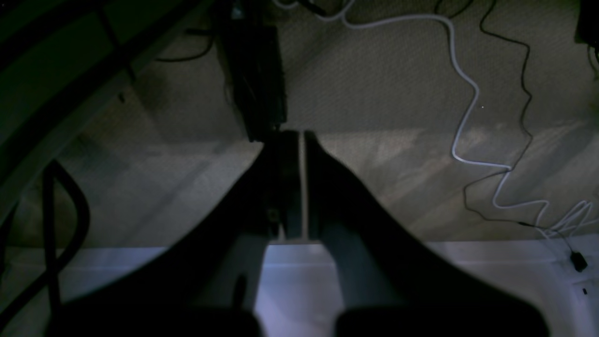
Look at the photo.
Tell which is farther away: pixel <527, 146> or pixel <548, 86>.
pixel <527, 146>
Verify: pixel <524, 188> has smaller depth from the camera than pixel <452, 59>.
No
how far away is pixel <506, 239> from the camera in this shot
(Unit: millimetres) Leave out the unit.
1018
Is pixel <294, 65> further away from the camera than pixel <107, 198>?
No
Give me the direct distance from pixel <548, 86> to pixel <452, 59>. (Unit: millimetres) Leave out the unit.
259
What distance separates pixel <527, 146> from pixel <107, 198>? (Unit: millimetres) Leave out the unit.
1282
